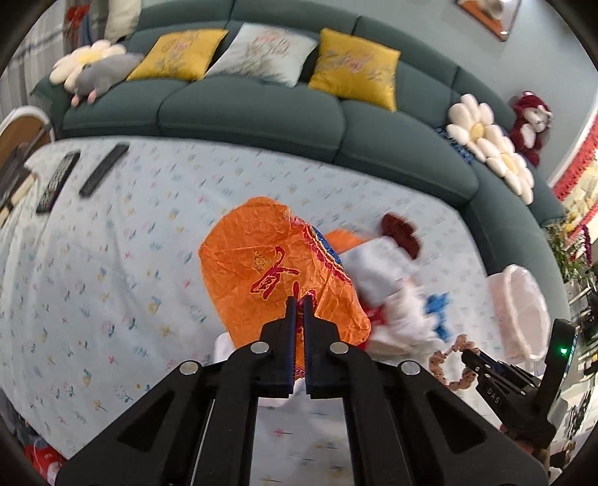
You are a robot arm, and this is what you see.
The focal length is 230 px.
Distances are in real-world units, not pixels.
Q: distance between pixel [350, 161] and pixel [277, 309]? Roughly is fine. 76 cm
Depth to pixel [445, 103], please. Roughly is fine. 102 cm
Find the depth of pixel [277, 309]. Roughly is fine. 14 cm
